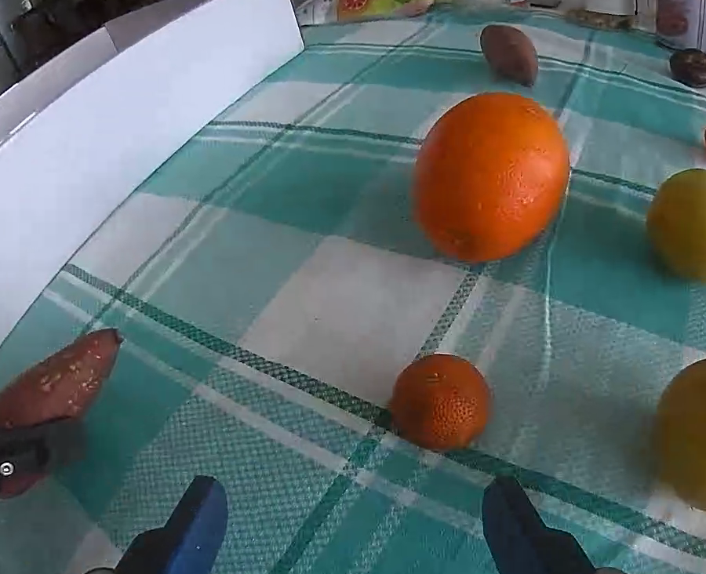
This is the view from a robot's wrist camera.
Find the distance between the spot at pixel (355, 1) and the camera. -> Close to 51.1 cm.
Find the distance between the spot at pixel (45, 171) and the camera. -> Close to 26.8 cm.
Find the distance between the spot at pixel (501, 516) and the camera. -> Close to 9.2 cm.
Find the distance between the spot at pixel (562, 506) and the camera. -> Close to 13.2 cm.
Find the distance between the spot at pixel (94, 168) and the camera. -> Close to 30.5 cm.
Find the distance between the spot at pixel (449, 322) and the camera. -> Close to 19.2 cm.
